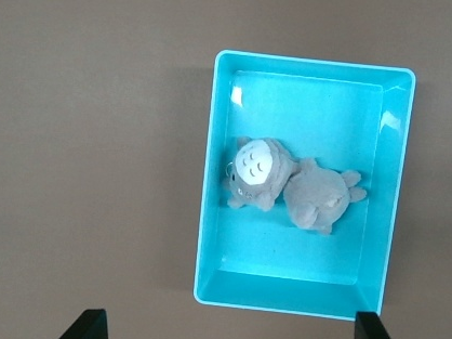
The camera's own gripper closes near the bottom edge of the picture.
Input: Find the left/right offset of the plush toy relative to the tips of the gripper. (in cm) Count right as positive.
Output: 5.1
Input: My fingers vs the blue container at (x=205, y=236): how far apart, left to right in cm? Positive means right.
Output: -5.9
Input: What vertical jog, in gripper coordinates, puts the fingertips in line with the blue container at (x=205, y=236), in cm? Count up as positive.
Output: -5.2
